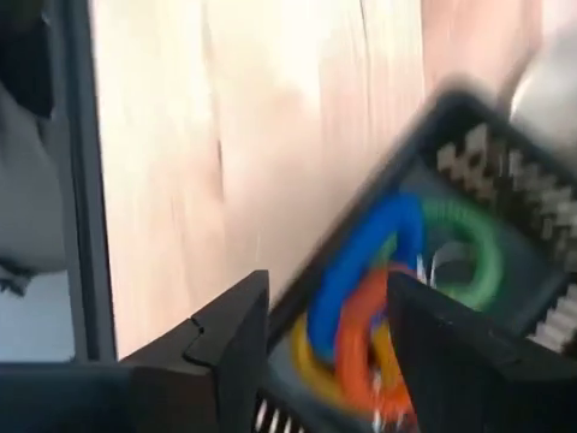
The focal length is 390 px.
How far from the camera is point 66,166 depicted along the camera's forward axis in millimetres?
185

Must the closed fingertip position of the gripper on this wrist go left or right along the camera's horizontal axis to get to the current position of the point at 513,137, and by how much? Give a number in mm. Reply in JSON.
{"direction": "right", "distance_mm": 57}

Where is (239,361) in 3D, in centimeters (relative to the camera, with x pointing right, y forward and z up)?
(-0.9, 7.3, -2.7)

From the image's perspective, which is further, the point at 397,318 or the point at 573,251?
the point at 573,251

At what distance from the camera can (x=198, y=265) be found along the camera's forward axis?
183 millimetres

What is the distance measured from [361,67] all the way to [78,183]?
141mm

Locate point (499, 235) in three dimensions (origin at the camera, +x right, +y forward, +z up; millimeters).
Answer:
(94, 170, -8)

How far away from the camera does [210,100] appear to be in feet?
0.590

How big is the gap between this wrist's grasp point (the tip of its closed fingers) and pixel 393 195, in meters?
0.040

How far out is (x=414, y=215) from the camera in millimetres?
134

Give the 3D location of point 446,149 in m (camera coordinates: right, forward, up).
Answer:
(0.061, 0.147, 0.026)

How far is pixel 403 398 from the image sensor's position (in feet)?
0.451

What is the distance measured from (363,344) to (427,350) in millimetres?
55

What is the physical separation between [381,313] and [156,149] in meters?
0.123

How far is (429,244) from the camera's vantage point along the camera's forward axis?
170mm

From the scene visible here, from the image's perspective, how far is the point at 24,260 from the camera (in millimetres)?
384

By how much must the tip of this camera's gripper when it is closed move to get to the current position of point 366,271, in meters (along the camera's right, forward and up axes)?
(0.012, 0.022, 0.001)

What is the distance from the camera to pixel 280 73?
0.177 m

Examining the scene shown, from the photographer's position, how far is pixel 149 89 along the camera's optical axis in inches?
7.16

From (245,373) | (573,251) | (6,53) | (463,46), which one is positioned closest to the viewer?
(245,373)

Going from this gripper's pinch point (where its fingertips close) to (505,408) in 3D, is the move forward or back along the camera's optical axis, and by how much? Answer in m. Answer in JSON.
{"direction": "back", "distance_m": 0.053}

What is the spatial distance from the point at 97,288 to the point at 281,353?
0.303 ft

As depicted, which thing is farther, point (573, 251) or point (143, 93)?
point (143, 93)

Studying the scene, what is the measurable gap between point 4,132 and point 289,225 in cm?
32.2

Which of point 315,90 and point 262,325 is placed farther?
point 315,90

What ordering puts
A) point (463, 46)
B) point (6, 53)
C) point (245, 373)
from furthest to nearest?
1. point (6, 53)
2. point (463, 46)
3. point (245, 373)

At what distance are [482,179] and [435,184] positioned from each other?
0.024 meters
